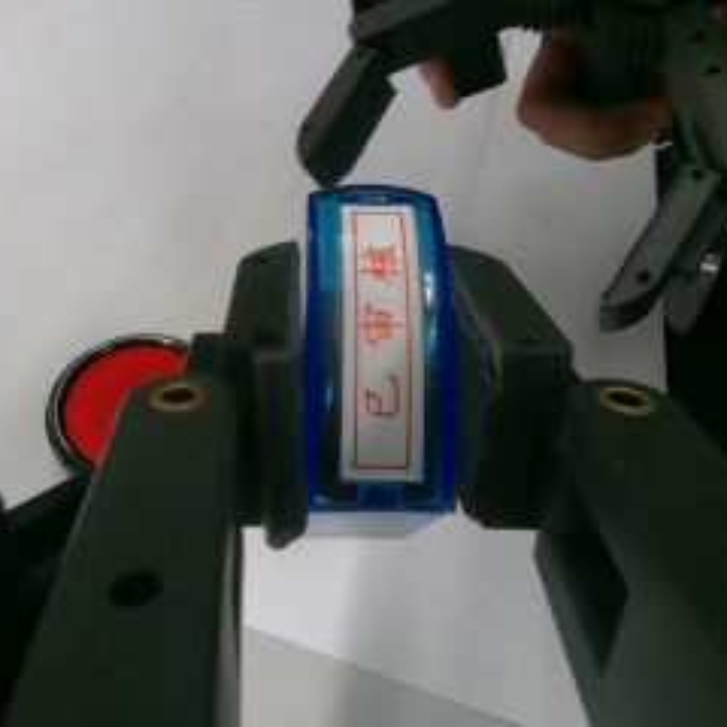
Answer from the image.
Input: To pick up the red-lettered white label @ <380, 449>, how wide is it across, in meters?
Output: approx. 0.012m
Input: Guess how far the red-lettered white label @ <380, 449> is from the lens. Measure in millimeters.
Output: approx. 98mm
